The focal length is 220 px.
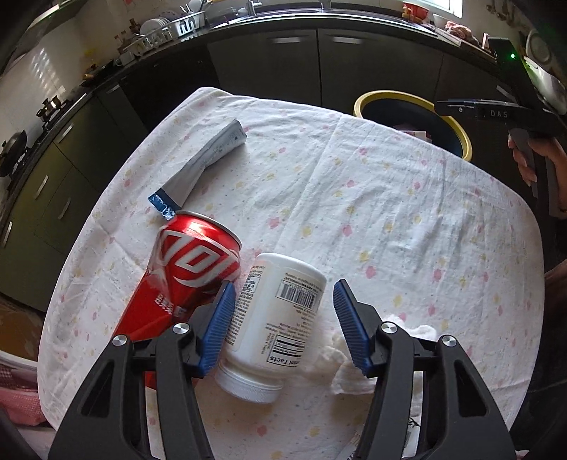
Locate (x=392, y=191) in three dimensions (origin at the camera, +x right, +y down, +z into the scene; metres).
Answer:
(0.101, -0.038, 0.178)

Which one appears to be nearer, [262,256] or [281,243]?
[262,256]

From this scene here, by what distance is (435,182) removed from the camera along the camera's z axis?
0.177 metres

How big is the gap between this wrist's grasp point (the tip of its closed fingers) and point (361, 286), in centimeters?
6.0

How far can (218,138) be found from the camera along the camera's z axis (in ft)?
0.654

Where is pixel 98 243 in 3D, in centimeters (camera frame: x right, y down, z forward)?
(-21.2, 1.1, 18.7)

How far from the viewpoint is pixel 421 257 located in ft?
0.483

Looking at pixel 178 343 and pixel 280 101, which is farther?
pixel 280 101

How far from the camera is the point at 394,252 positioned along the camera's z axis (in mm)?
153

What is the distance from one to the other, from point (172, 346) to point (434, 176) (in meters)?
0.250

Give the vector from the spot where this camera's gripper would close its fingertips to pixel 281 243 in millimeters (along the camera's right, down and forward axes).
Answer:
(0, -27, 39)

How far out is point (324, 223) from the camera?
0.565 ft

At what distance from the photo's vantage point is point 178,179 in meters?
0.195

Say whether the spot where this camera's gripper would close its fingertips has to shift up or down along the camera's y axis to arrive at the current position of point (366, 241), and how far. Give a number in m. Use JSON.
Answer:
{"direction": "up", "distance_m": 0.029}

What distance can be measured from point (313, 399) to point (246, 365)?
0.067 m

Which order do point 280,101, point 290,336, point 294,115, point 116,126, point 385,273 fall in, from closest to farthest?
1. point 290,336
2. point 385,273
3. point 294,115
4. point 280,101
5. point 116,126

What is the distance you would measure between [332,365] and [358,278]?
6.5 centimetres

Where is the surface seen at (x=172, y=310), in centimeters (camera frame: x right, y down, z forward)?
(-6.0, 4.3, 10.5)

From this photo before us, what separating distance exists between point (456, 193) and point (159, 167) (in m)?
0.344

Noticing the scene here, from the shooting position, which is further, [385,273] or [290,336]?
[385,273]

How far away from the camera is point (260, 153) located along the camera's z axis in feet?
0.722

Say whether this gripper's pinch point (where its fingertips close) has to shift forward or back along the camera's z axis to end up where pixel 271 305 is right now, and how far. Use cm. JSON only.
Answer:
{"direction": "back", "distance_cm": 3.2}

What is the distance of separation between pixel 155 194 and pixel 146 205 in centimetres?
2.7

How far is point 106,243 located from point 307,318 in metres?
0.236

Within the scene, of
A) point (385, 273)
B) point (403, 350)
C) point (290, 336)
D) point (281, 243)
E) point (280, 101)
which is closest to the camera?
point (403, 350)

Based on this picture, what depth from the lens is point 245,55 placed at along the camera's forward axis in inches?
22.16

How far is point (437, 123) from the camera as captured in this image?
32.3 centimetres
